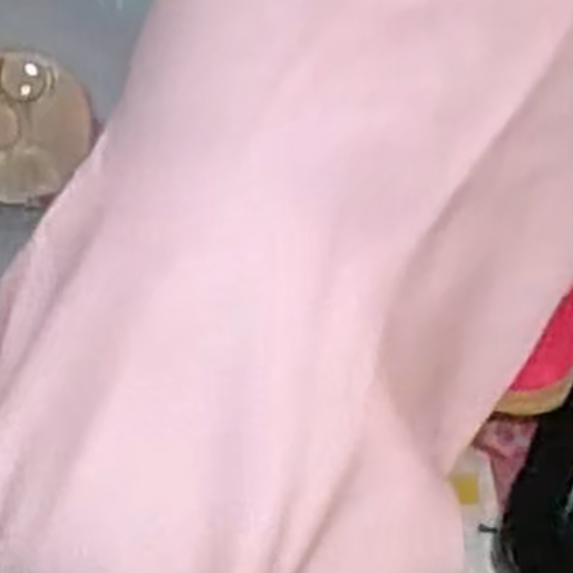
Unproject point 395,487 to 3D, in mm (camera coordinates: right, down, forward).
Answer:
(14, 25, 161)

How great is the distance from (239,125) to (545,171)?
0.153 ft

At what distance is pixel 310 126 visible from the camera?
16.5 cm

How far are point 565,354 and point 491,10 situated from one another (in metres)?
0.54

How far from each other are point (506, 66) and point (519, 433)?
573 mm

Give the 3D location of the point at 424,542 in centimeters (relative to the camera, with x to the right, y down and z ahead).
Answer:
(1.8, 3.3, 16.4)

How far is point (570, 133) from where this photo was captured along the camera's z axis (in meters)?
0.19

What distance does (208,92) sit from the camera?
170 mm

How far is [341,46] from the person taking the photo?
6.55 inches

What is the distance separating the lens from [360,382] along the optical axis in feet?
0.53

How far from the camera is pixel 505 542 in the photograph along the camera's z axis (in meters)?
0.71

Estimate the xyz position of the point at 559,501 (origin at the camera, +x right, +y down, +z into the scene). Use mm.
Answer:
(150, 119, 710)

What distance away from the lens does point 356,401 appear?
0.522ft

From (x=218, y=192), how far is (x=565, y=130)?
0.05 metres

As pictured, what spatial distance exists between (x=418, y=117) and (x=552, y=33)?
0.081 feet

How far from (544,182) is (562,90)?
0.01 m

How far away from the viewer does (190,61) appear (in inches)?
6.77

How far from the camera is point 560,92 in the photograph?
179mm
